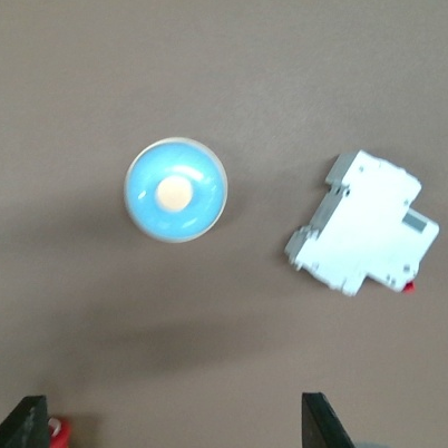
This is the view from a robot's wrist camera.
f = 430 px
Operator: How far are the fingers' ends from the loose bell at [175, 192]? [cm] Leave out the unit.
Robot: 11.7
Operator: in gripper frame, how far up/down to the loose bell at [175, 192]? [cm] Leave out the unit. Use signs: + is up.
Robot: 7.9
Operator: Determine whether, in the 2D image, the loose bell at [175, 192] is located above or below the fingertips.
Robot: above
